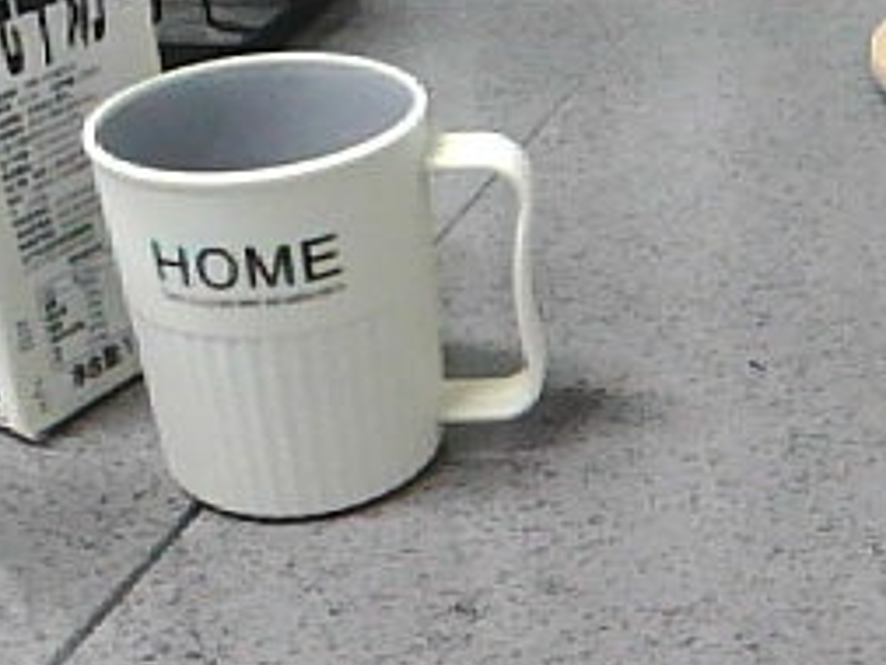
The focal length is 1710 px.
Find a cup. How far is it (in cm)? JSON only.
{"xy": [264, 180], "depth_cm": 37.2}
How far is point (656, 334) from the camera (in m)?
0.502
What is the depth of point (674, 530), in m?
0.417
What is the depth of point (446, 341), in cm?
50.8
